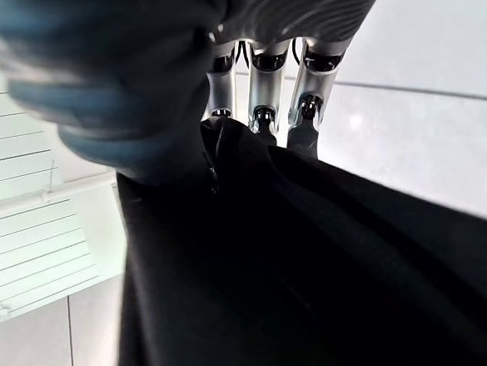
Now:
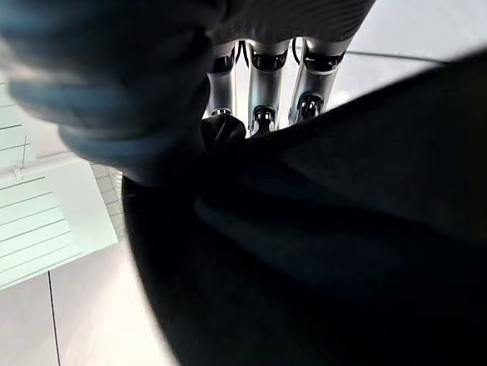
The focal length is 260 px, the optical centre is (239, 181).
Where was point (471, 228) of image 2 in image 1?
out of view
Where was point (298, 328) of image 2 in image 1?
out of view
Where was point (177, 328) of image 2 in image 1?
on the gripper
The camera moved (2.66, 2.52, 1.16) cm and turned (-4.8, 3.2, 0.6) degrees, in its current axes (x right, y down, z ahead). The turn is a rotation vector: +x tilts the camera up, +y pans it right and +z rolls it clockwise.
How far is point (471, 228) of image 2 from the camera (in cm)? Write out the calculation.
Match in image 1: out of view, so can't triangulate
Depth by eye: about 7.4 cm
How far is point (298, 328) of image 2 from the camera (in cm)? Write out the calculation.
Match in image 1: out of view, so can't triangulate
Depth by eye: about 6.0 cm
